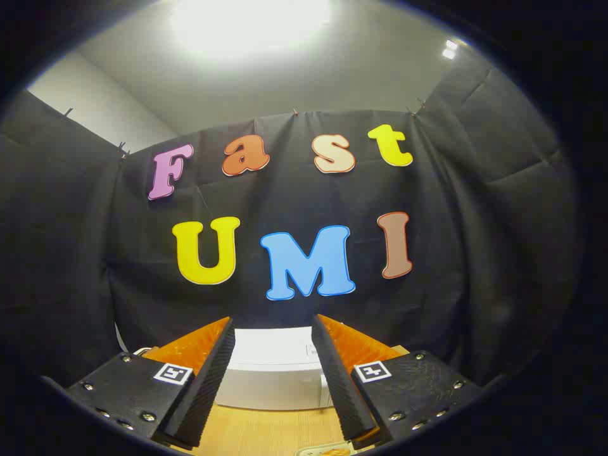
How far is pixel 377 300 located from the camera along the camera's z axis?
731 mm

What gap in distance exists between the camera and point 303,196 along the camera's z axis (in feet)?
2.609

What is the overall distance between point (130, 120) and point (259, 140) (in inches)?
60.57

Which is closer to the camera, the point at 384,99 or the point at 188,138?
the point at 188,138

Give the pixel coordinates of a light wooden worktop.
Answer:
(268,434)

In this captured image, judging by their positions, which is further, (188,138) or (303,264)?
(188,138)

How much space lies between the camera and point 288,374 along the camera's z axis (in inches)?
13.92

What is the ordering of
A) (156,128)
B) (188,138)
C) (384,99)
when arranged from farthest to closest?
(384,99) → (156,128) → (188,138)

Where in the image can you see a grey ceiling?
(357, 69)

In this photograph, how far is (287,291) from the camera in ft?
2.378

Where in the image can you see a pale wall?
[98, 104]

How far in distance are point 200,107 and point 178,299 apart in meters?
2.195

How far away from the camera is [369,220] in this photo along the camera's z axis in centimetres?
78.1

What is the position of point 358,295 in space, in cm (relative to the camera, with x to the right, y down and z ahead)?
(21.4, 28.7, 73.0)

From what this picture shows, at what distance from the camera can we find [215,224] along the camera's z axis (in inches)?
30.15

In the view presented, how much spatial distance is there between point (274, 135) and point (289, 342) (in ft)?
3.108

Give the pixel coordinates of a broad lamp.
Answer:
(249, 21)

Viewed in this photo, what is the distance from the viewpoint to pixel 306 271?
73.7cm

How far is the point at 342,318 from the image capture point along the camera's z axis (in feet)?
2.344

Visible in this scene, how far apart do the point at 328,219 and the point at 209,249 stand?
1.573ft

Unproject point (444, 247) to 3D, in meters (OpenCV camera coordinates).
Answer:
(0.625, 0.087, 0.760)

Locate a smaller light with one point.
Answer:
(449,52)

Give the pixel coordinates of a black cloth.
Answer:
[52,253]
